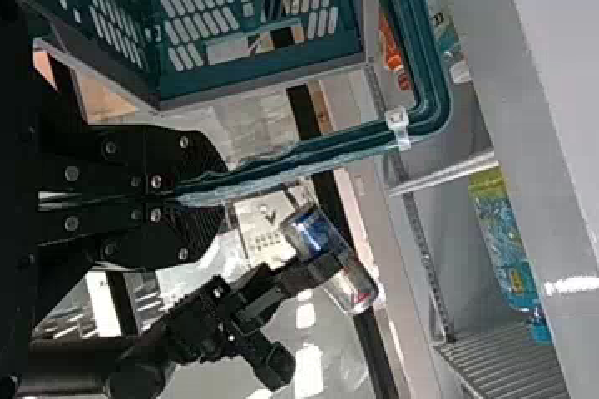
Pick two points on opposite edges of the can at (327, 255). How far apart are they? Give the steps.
Real span: about 13.6 cm
Edges: (294, 213), (368, 306)
Span in the image = sqrt((368 - 294)^2 + (306 - 213)^2) = 119 px
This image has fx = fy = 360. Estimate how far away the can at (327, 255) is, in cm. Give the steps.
Distance from the camera = focal length * real span / span in the image = 360 * 13.6 / 119 = 41.1 cm
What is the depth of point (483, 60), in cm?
16.2
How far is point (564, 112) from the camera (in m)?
0.133
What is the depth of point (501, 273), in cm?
40.1
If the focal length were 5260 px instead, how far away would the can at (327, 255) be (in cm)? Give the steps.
Distance from the camera = focal length * real span / span in the image = 5260 * 13.6 / 119 = 601.1 cm
